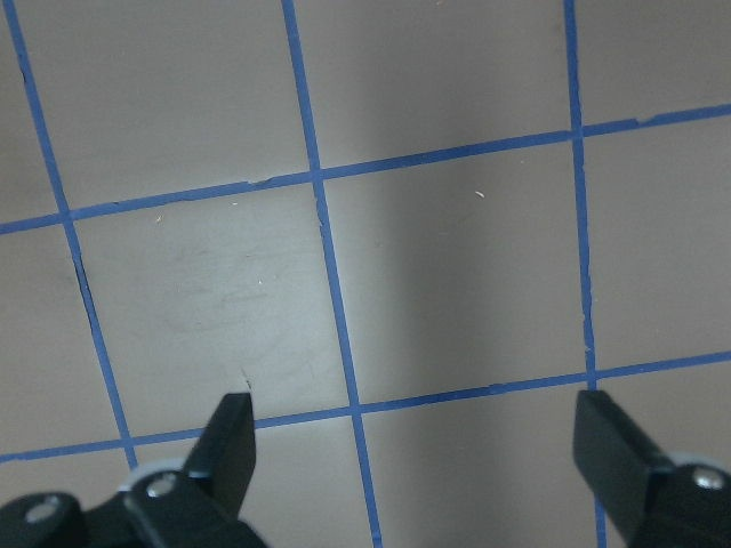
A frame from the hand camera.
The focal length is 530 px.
Q1. How far does the camera sit from the spot at pixel (493, 172) in inches?
A1. roughly 19.4 inches

Q2. Depth to the spot at pixel (70, 239), please. Use inches.
A2. roughly 20.0 inches

Q3. What's the range from the camera to the spot at pixel (476, 48) in inches?
A3. roughly 18.5 inches

Q4. How far back from the lens is the spot at pixel (87, 188) in inches?
A4. roughly 19.6 inches

